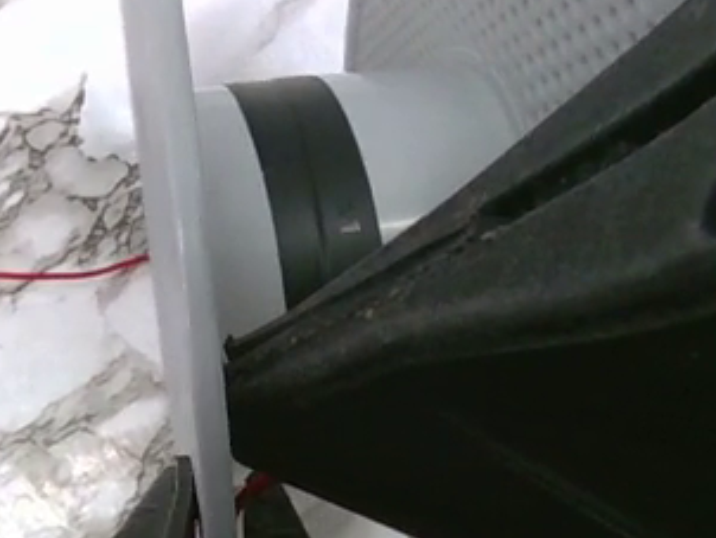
<question>From this vantage point, how far off is the point at column 264, row 351 in cm?</question>
<answer>10.3</answer>
<question>How far from the camera would you say the point at column 347, row 299 is in cm?</question>
<answer>9.3</answer>
<question>Does the point at column 665, row 84 or the point at column 368, row 399 sit farther from the camera?</question>
<answer>point at column 368, row 399</answer>
<question>Which one is closer up, the point at column 693, row 344 or the point at column 20, row 93?</question>
<answer>point at column 693, row 344</answer>
<question>Estimate the distance from the camera to the point at column 245, row 389. I need it in cm.</question>
<answer>10.1</answer>
<question>Could you tell me how far apart the point at column 20, row 93 and the point at column 264, row 351 really are in cm?</question>
<answer>22.6</answer>
<question>Not the pixel distance, the real one: how far is the point at column 693, row 344 from the point at column 368, row 399 in cm?</question>
<answer>3.2</answer>
<question>Distance, the point at column 347, row 299 to the point at column 245, row 389 in cm?</question>
<answer>1.7</answer>
